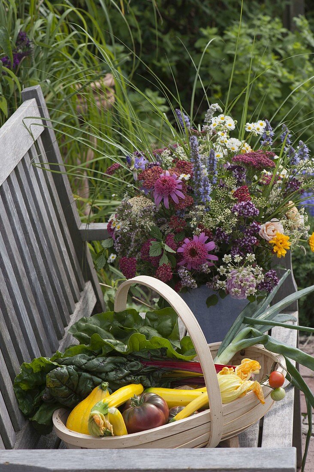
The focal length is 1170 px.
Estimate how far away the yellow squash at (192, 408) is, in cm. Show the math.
Opposite edges: (172, 421), (208, 395)
Physical size ≈ 9.3 cm
Size in pixels = √((208 − 172)² + (421 − 395)²) = 44 px
Depth = focal length × physical size ÷ size in pixels = 1170 × 9.3 ÷ 44 = 247.3 cm
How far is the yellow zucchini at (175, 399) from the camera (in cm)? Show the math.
Opposite edges: (145, 389), (202, 393)
Physical size ≈ 12.5 cm
Size in pixels = √((202 − 145)² + (393 − 389)²) = 57 px
Depth = focal length × physical size ÷ size in pixels = 1170 × 12.5 ÷ 57 = 256.6 cm
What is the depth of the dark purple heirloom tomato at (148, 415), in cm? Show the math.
Opposite edges: (123, 418), (167, 404)
Physical size ≈ 9.6 cm
Size in pixels = √((167 − 123)² + (418 − 404)²) = 46 px
Depth = focal length × physical size ÷ size in pixels = 1170 × 9.6 ÷ 46 = 244.2 cm
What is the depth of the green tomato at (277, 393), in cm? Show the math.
Opposite edges: (270, 394), (285, 394)
Physical size ≈ 3.3 cm
Size in pixels = 285 − 270 = 15 px
Depth = focal length × physical size ÷ size in pixels = 1170 × 3.3 ÷ 15 = 257.4 cm
